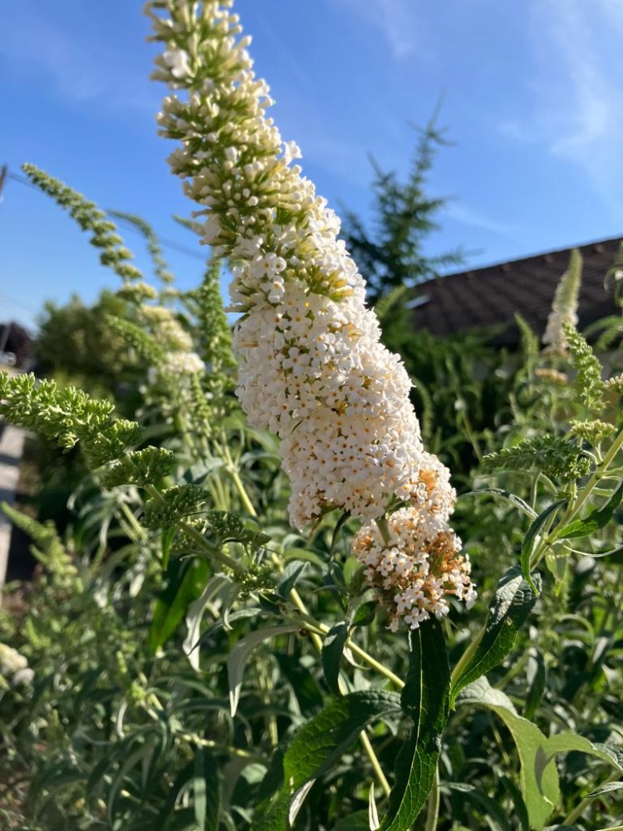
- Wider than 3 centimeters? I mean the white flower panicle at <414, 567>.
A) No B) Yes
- B) Yes
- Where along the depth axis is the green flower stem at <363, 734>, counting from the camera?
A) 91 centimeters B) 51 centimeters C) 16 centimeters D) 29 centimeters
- B) 51 centimeters
